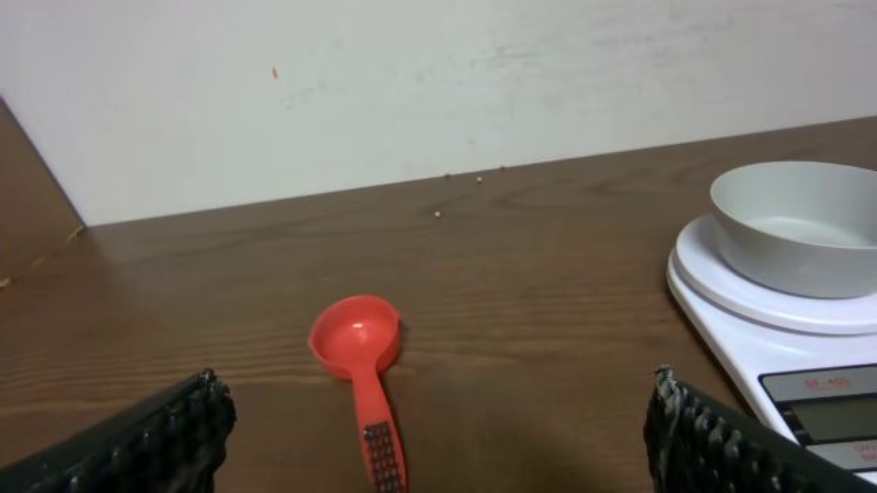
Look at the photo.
Work out how far left or right the scale seen at (792, 343) is from the claw. Measure in inches. Answer in JSON. Use signs: + is right.

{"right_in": 8}

whats the distance gripper tips -> the bowl seen at (792, 206)
Measure in inches. Answer in JSON.

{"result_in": 14}

How much more forward travel do the fingers need to be level with the scale seen at (792, 343) in inches? Answer in JSON.

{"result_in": 6}

Tell me the sideways distance I'd have to cover to line up with the scoop seen at (354, 333). Measure in inches. Answer in JSON. Count right as positive.

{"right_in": -3}

